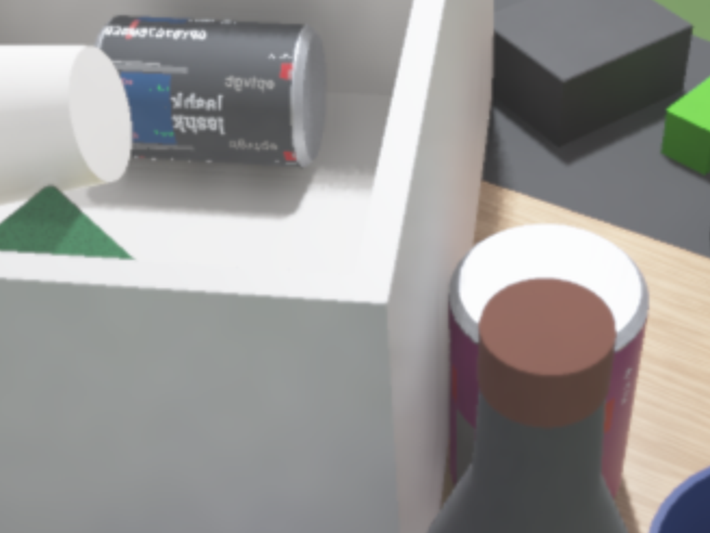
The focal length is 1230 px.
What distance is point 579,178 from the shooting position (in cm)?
66.6

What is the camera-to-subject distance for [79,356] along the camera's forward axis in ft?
1.034

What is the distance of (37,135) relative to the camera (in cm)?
45.7

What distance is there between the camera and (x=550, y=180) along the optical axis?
0.666m

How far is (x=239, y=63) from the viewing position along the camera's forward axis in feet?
2.069

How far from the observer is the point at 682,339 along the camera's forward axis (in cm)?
57.1

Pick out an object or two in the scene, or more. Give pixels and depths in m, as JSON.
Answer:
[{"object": "block", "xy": [702, 124], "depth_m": 0.648}, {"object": "box", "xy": [587, 55], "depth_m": 0.672}]

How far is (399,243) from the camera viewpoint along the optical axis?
304 millimetres
